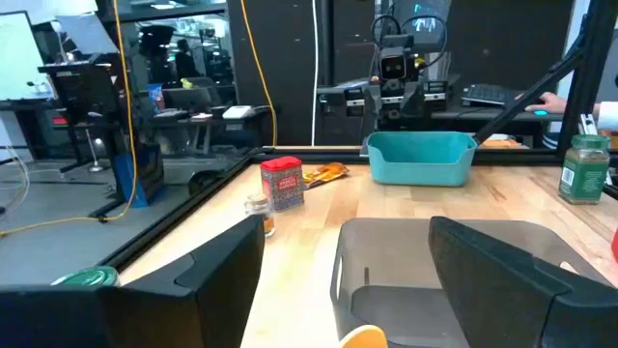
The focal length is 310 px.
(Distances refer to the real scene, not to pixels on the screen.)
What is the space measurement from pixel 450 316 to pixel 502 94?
3.375ft

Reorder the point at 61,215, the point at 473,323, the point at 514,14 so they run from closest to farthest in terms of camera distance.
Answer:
the point at 473,323 → the point at 514,14 → the point at 61,215

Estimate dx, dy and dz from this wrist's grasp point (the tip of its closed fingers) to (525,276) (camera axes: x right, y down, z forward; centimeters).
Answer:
(3.4, 0.1, -4.6)

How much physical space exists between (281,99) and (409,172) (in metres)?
2.28

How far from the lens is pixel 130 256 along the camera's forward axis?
0.43m

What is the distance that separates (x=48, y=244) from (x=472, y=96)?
2.88 metres

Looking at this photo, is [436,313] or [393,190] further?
[393,190]

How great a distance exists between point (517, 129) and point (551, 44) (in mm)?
1954

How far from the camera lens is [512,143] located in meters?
0.87

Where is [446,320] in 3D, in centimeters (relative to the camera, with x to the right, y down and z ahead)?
(13.3, 14.1, 30.6)

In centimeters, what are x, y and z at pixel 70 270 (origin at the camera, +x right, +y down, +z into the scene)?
(-152.9, 58.9, 196.3)

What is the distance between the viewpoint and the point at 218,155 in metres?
3.23

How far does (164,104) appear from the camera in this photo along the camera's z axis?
276.1cm

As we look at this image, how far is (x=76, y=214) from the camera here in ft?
8.98

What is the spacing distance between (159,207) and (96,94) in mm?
1048

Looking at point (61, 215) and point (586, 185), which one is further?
point (61, 215)

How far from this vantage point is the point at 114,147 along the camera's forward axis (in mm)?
2611

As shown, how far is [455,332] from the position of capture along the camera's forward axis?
0.960ft

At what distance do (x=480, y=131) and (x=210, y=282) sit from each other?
2.590 feet

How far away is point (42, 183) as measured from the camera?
3.56 metres

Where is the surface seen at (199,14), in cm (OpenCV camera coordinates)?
(-120.4, -173.9, 332.5)

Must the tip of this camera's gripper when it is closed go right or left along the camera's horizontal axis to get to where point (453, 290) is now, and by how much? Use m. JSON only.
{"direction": "right", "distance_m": 0.031}

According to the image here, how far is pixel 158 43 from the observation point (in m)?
3.40

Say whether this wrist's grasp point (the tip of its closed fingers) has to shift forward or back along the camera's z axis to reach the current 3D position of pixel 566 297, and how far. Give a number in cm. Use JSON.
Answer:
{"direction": "back", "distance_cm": 5.3}

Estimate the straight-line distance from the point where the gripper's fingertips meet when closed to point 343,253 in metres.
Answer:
0.23

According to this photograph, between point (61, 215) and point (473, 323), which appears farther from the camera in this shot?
point (61, 215)

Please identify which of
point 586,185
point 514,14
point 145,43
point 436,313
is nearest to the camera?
point 436,313
